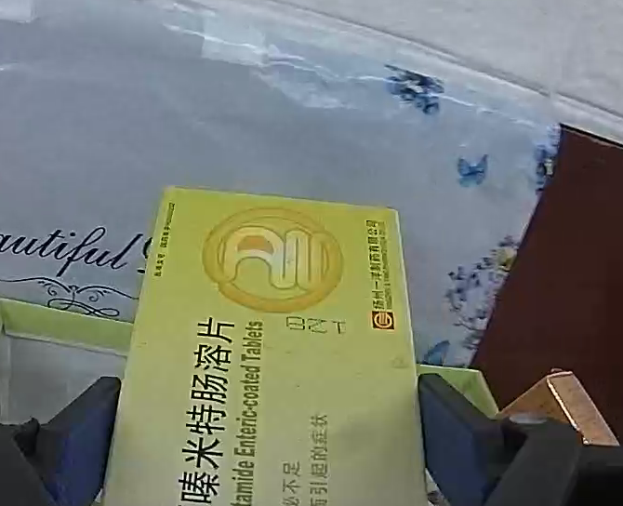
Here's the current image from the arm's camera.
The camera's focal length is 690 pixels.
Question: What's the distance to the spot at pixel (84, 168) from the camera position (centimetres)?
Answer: 30.7

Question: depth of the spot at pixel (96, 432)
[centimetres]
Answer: 12.2

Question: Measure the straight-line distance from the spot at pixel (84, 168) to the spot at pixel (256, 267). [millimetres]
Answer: 175

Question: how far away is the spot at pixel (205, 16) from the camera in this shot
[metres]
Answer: 0.299

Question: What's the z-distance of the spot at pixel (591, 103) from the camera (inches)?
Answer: 15.1

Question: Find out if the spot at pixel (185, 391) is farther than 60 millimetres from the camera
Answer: yes

